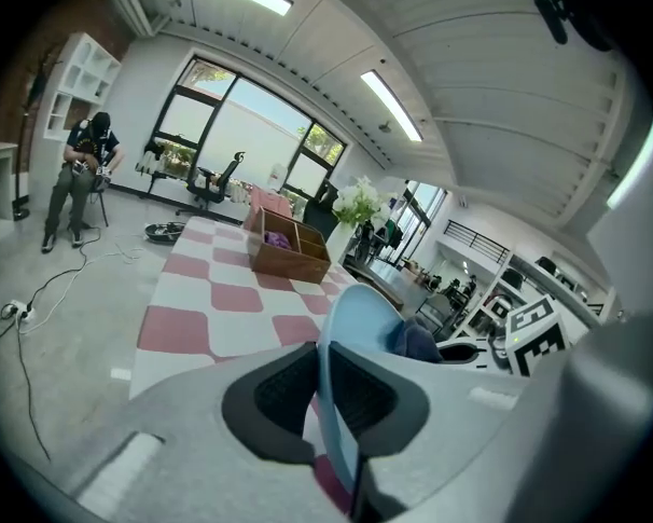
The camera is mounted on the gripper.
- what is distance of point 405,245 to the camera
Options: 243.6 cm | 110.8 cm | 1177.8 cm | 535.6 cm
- 535.6 cm
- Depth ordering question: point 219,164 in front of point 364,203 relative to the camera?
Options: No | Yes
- No
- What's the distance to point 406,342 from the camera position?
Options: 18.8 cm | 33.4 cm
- 18.8 cm
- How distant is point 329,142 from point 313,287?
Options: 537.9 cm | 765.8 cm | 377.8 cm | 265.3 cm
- 377.8 cm
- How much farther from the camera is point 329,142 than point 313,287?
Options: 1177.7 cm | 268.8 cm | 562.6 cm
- 268.8 cm
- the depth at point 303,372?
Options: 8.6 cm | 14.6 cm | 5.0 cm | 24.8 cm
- 8.6 cm
